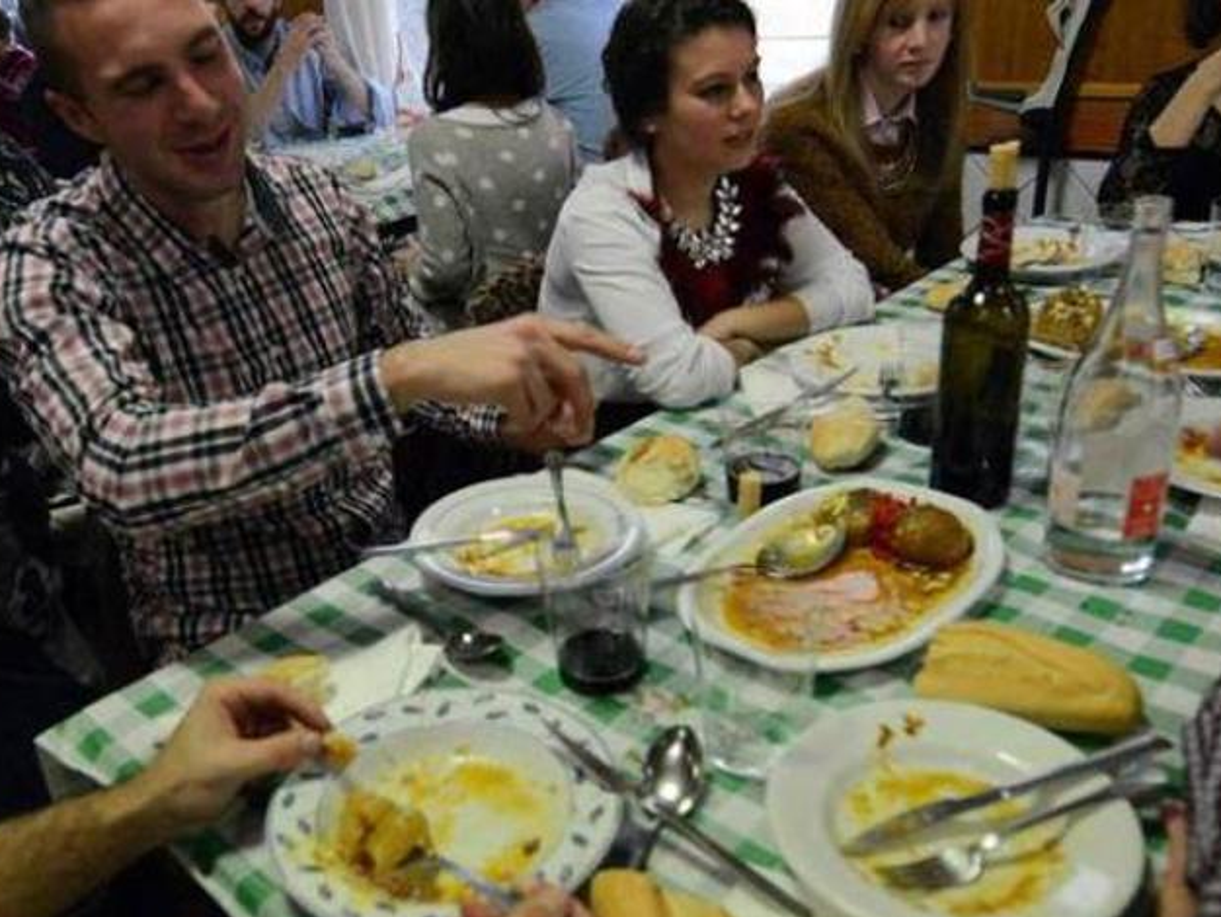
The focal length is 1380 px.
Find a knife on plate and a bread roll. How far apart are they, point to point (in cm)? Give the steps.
Knife on plate: pixel (1001, 793), depth ≈ 81.4 cm
Bread roll: pixel (1030, 677), depth ≈ 91.5 cm
Difference across the image ≈ 8.2 cm
Depth difference = 91.5 − 81.4 = 10.1 cm
Distance = √(difference across the image² + depth difference²) = √(8.2² + 10.1²) = 13.0 cm
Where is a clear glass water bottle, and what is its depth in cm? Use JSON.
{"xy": [1118, 424], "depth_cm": 110.5}
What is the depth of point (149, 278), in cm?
141.0
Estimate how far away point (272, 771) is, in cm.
90.5
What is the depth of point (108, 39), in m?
1.305
